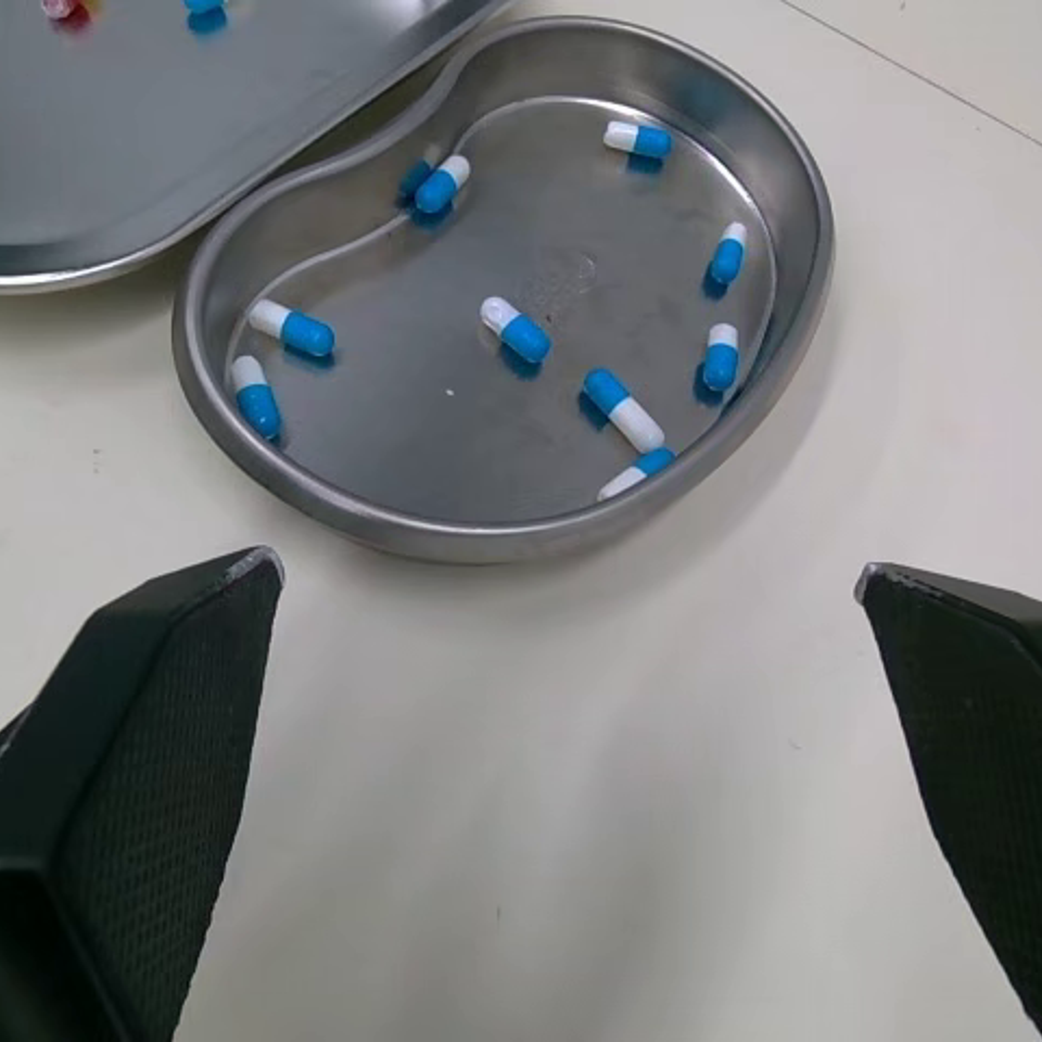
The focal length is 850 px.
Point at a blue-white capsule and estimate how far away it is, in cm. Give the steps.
Position in the image: (604, 389)
Edges: (589, 373), (657, 447)
Size in the image = √((657 − 589)² + (447 − 373)²) = 100 px
True size ≈ 2.4 cm
Depth = focal length × true size ÷ size in the image = 850 × 2.4 ÷ 100 = 20.4 cm
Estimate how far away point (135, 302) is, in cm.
19.6
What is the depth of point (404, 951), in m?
0.146
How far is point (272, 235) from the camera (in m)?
0.194
